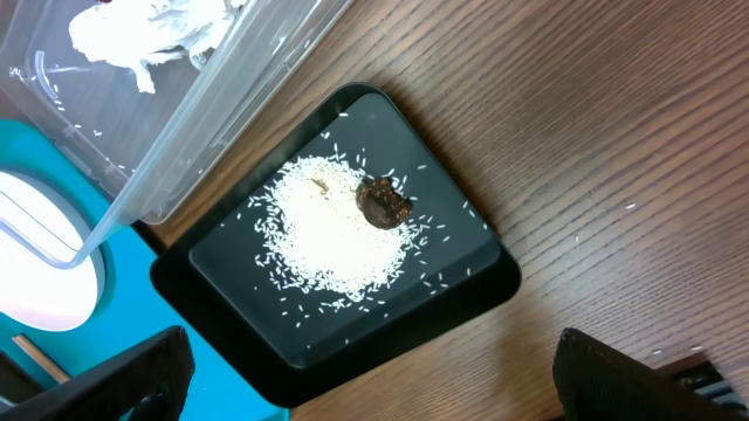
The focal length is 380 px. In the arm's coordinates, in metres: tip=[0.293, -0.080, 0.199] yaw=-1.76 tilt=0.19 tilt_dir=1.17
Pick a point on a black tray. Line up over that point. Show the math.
Black tray: at (295, 361)
Where the gripper would land: (424, 153)
Error right in the image ≈ -0.119 m
Error up in the image ≈ -0.222 m
Image right, in the arm's axes = (cos(yaw), sin(yaw)) = (cos(-1.76), sin(-1.76)) = (-0.188, -0.982)
Image up, in the arm's axes = (-sin(yaw), cos(yaw)) = (0.982, -0.188)
Move = error right × image right + error up × image up = -0.119 × (-0.188, -0.982) + (-0.222) × (0.982, -0.188) = (-0.196, 0.159) m
Goal = tip + move = (0.293, -0.080) + (-0.196, 0.159) = (0.097, 0.079) m
Distance to move = √((-0.196)² + 0.159²) = 0.252 m
Lined up before moving (within 0.02 m)? 0.252 ≥ 0.02, so no
